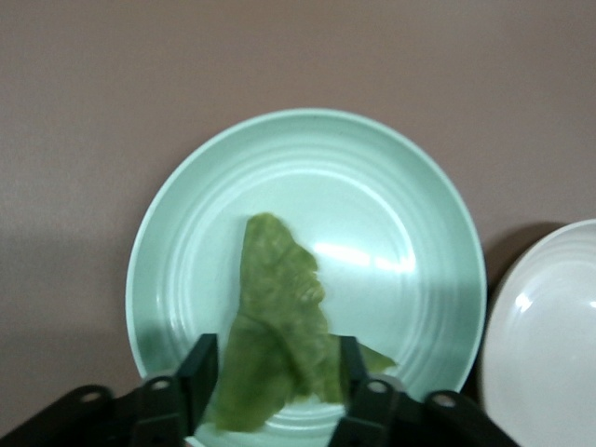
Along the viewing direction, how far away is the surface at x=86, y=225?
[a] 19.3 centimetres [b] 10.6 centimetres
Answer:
a
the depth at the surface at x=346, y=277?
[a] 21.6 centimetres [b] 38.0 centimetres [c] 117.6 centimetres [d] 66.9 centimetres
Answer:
a
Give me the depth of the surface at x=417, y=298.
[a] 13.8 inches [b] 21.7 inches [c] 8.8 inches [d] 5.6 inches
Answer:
c
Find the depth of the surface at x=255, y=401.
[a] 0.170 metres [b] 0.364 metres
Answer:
a
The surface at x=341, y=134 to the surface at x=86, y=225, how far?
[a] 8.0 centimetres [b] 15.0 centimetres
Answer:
b
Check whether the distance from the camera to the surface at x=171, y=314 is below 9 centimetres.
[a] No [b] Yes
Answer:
a
